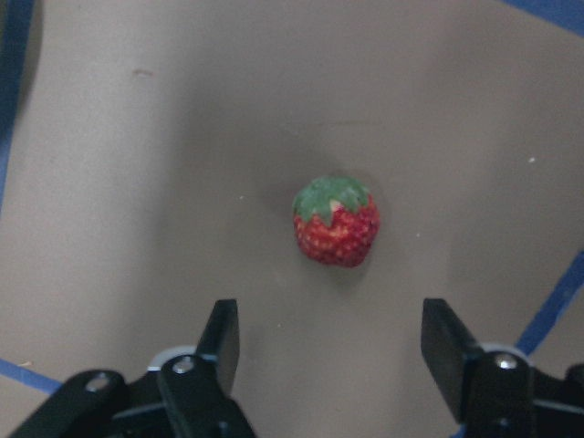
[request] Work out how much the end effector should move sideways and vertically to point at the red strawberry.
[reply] Right by 0.0 in; up by 1.7 in
